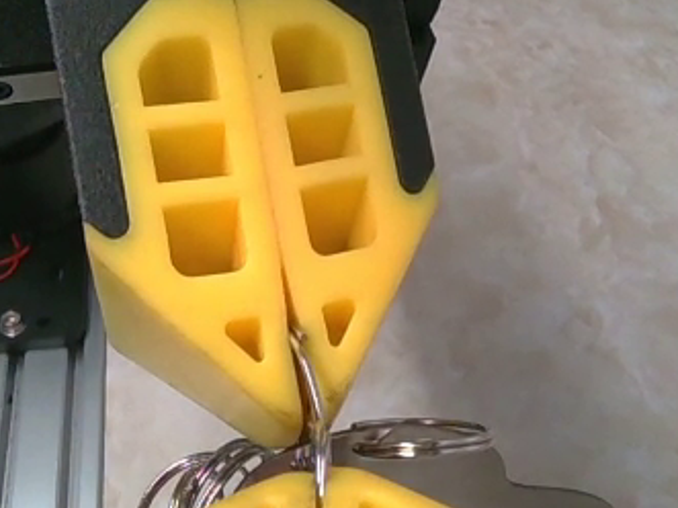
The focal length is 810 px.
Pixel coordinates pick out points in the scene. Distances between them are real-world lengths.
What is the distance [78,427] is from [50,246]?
114 mm

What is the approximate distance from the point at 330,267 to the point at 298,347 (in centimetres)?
1.2

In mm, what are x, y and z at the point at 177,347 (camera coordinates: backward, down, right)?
(-109, 12, -22)

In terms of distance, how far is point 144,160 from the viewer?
10.6 cm

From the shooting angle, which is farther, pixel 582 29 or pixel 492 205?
pixel 582 29

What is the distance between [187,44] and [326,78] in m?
0.022

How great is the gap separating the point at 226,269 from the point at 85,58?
0.036 meters

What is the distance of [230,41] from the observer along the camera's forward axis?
113mm

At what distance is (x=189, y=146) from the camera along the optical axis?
0.365 feet

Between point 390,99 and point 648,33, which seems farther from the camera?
point 648,33

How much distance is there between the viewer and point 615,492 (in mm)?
384

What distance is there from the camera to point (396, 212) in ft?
0.377

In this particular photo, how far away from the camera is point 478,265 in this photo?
472 millimetres

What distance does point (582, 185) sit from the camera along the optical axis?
523 millimetres

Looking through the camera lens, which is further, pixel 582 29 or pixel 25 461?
pixel 582 29

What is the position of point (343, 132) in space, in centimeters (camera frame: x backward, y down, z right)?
(-11.9, -1.8, 0.1)

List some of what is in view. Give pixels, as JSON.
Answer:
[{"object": "keyring", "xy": [312, 406]}]

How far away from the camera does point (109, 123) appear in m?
0.107
